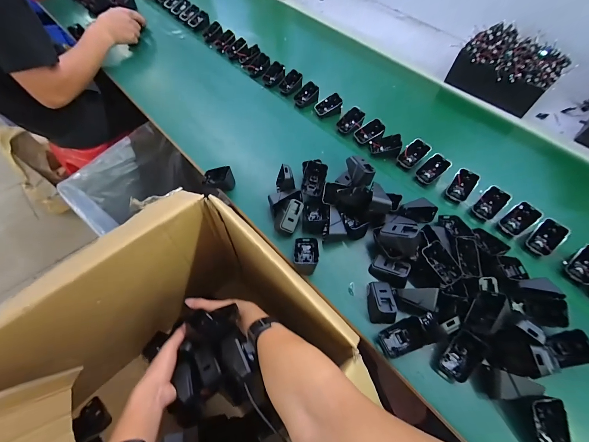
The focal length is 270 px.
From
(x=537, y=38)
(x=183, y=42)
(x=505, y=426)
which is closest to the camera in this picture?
(x=505, y=426)

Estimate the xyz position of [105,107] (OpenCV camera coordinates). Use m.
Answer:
(-0.620, -0.374, 0.902)

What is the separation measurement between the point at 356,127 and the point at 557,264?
0.484 metres

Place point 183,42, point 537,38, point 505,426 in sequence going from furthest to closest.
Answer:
point 183,42 > point 537,38 > point 505,426

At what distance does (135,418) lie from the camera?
0.381 meters

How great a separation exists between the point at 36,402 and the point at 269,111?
74.4cm

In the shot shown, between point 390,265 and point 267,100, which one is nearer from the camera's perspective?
point 390,265

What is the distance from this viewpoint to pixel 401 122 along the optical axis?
3.343 ft

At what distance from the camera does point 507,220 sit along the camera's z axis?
1.844 ft

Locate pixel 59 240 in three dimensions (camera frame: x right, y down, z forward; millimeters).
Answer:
(-1059, 88, 1234)

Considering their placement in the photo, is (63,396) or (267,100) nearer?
(63,396)

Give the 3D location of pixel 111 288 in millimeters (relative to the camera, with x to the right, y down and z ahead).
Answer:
(-321, 118, 480)

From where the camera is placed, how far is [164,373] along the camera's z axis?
1.478ft

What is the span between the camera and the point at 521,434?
0.381 meters

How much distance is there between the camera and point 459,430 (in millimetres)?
390

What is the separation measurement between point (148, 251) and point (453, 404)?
0.540 meters

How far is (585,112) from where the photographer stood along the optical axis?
81.1 cm

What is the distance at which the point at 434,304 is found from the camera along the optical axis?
0.445m

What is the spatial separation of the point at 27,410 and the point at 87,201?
21.53 inches

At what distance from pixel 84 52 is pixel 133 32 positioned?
17.9cm

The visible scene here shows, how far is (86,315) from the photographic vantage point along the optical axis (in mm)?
486

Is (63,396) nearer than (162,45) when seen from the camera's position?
Yes

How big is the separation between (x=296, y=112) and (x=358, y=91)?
48.9cm
